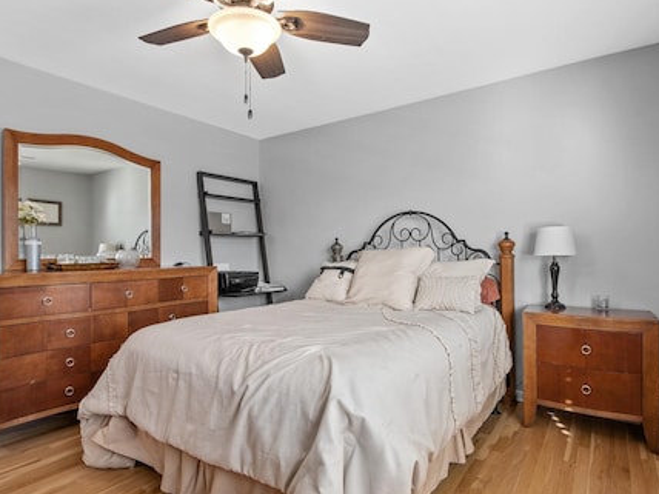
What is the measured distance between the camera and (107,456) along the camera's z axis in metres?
2.15

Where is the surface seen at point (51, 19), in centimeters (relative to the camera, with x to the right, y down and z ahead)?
(-156, -128, 239)

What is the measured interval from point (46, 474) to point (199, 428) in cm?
113

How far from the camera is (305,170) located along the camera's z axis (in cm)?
440

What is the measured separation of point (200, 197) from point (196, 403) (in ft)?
8.90

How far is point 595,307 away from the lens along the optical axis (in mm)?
2707

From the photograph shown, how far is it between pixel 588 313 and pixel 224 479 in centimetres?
232

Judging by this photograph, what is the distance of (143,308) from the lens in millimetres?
3016

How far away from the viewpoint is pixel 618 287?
274 centimetres

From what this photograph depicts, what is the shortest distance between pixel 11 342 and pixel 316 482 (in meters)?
2.13

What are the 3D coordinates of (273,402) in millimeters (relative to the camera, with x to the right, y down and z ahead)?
(-202, 565, 1486)

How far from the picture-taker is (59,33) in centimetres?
254

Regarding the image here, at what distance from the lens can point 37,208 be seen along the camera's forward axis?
2.96 m

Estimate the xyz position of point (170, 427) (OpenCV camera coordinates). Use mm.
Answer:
(-694, 789, 1792)

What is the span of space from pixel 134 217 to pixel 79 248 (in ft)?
1.71

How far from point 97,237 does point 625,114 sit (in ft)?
12.8

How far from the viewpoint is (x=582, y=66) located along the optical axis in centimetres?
291

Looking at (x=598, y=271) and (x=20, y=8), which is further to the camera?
(x=598, y=271)

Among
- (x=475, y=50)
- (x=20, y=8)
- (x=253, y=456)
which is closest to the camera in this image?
(x=253, y=456)

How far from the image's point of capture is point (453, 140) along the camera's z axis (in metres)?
3.45

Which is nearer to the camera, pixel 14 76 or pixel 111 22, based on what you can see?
pixel 111 22

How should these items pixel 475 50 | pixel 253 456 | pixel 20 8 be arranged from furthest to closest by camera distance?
pixel 475 50 > pixel 20 8 > pixel 253 456

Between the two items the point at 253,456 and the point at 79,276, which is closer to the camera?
the point at 253,456
